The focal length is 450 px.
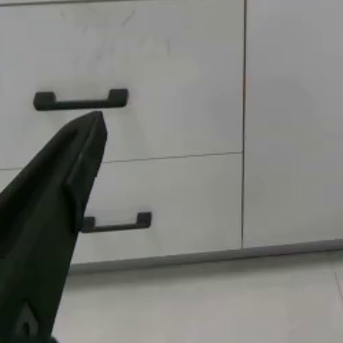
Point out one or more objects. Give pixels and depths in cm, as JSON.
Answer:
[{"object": "drawers", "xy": [69, 62], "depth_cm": 50.1}]

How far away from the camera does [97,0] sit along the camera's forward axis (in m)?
0.453

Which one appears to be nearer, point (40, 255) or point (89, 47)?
point (40, 255)

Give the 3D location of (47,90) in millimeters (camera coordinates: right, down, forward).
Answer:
(-136, -91, 527)

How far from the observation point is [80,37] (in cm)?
48.1

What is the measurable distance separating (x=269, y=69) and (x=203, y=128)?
0.112 m

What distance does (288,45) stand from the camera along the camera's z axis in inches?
18.89

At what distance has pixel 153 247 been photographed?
718 millimetres

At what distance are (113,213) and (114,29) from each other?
281 millimetres

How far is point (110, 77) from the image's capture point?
512 mm

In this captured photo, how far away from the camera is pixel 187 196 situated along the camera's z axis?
64.3 cm

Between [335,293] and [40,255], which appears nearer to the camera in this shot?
[40,255]

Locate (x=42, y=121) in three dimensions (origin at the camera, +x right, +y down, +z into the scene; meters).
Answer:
(-0.149, -0.060, 0.556)

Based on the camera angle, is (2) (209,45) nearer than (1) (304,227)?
Yes

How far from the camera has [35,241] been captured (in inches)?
3.61

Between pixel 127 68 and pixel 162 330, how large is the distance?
1.502 feet

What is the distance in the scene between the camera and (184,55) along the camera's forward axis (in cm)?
49.1

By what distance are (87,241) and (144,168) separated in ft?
0.553
